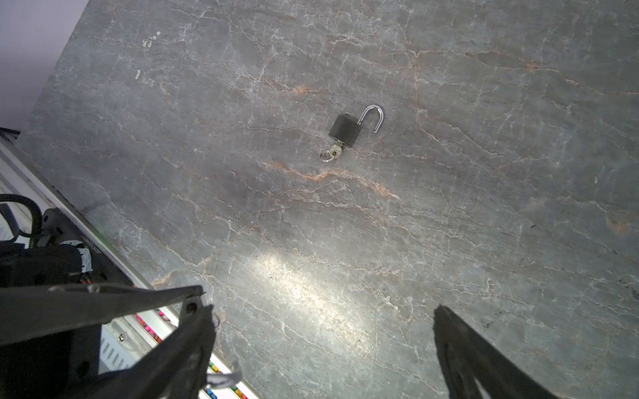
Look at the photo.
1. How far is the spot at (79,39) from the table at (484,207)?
About 66.9 cm apart.
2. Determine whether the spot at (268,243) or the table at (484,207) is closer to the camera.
That would be the table at (484,207).
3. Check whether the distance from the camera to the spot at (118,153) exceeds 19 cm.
Yep
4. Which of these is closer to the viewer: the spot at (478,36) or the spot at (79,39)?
The closer one is the spot at (478,36).
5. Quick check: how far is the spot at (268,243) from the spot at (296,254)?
Close to 4.1 cm.
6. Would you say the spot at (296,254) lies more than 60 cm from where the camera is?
Nope
